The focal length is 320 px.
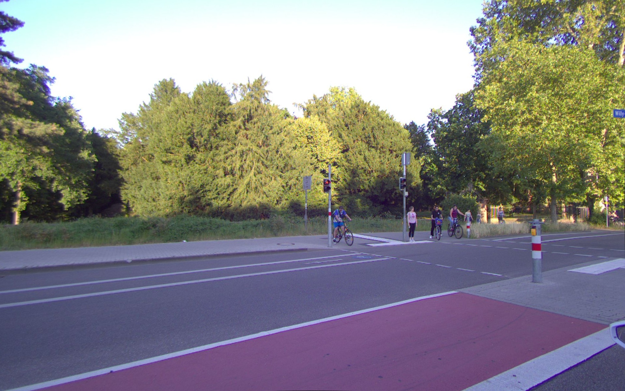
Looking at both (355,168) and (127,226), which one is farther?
(355,168)

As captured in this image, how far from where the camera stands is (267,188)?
33468mm

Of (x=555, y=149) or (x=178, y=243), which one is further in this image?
(x=555, y=149)

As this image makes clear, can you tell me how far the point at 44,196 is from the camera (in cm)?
4333

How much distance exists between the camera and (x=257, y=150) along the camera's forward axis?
3441cm

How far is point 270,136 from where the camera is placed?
3485cm

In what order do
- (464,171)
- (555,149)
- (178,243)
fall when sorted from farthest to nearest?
(464,171), (555,149), (178,243)

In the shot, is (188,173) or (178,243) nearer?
(178,243)

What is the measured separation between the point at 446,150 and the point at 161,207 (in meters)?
40.8

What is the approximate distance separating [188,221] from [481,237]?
49.5 ft

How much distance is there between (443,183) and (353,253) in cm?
4026

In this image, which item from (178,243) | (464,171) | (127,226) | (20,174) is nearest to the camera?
(178,243)

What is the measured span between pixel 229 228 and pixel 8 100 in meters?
28.2

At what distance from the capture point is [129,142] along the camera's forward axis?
4282 centimetres

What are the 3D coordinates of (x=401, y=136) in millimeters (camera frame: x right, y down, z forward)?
(11094, -7574, 40985)

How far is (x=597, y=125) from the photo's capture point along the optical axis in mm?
25243

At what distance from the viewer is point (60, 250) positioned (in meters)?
11.2

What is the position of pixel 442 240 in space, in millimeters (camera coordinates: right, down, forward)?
(6118, 1968, 15402)

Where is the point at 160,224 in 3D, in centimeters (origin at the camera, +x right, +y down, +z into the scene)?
(-729, 121, 1512)

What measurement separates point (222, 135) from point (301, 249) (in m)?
25.8

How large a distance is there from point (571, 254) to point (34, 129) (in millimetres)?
35552

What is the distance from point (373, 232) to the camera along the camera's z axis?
18975 millimetres

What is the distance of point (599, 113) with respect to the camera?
23.9 m
